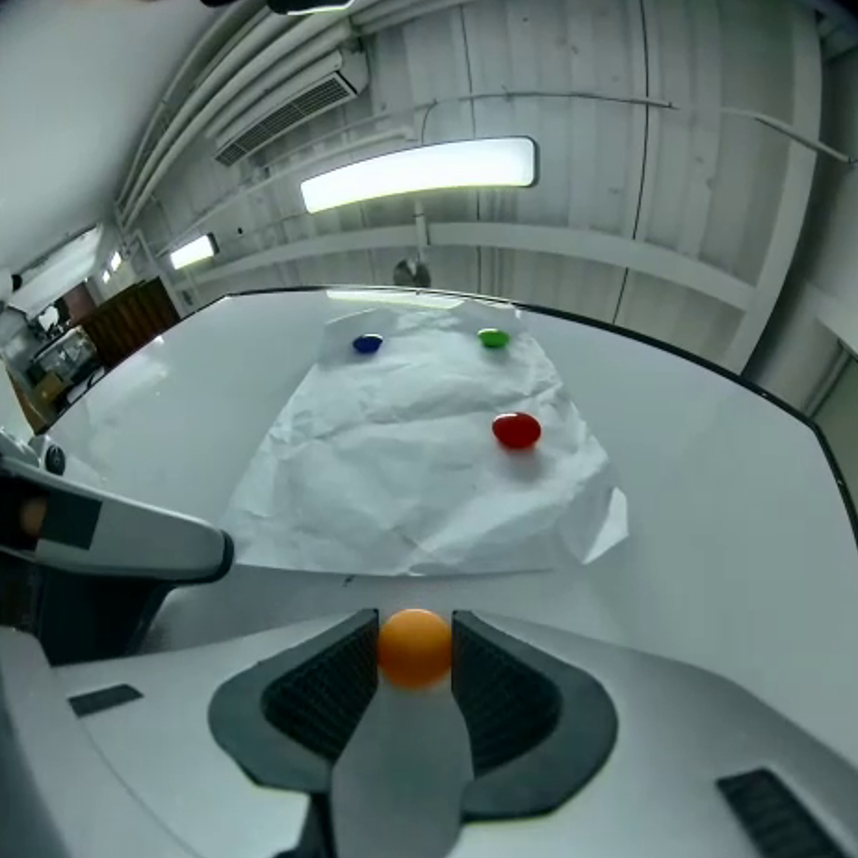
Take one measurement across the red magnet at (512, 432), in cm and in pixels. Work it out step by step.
True size: about 3.0 cm
Opposite edges: (493, 432), (541, 432)
Size in the image = 541 - 493 = 48 px
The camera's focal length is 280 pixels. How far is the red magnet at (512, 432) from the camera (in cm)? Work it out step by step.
Depth = focal length * true size / size in the image = 280 * 3.0 / 48 = 17.5 cm
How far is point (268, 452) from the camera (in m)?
0.186
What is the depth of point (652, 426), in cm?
17.3
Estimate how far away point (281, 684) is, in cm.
5.6
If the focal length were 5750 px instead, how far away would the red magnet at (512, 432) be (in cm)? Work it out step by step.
Depth = focal length * true size / size in the image = 5750 * 3.0 / 48 = 359.4 cm
